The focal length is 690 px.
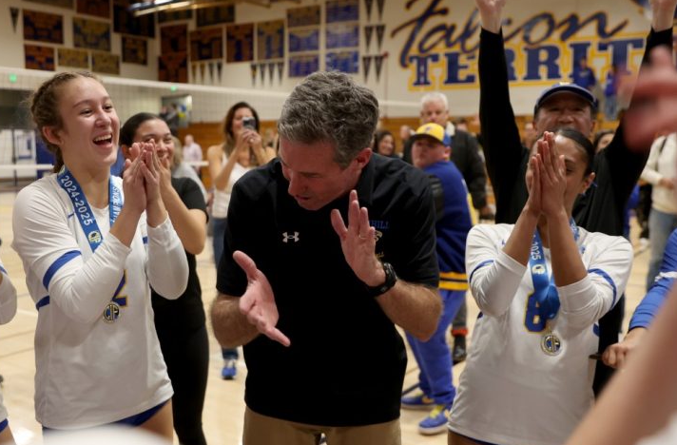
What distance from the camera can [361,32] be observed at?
736 inches

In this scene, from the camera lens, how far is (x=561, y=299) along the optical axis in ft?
6.96

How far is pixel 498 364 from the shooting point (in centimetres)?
224

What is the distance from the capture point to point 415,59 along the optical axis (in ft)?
58.7

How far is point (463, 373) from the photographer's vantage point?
7.78 ft

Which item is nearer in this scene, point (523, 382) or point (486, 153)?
point (523, 382)

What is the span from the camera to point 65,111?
7.96 ft

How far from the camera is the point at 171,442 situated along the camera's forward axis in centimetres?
238

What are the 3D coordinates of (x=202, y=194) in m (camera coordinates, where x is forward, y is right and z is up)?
(3.44, -0.69, 0.14)

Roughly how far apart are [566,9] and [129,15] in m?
13.4

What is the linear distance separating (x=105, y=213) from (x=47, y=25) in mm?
19722

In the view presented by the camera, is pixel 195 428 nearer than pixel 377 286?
No

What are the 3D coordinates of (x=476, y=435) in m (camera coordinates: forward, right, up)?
(2.21, 0.44, -0.68)

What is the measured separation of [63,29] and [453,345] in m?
18.3

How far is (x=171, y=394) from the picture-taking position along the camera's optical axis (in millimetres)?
2488

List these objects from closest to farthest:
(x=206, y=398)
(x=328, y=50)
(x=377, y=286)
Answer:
(x=377, y=286), (x=206, y=398), (x=328, y=50)

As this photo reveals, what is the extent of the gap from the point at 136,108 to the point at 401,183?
1937 cm

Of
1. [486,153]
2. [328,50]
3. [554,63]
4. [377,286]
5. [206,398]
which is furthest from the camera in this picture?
[328,50]

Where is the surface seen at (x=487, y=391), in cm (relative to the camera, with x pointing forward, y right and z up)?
(222, 48, -54)

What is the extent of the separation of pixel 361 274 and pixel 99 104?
1208mm

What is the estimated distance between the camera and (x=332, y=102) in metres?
2.02

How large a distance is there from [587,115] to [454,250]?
86.6 inches

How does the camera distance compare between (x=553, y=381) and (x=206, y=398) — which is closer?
(x=553, y=381)
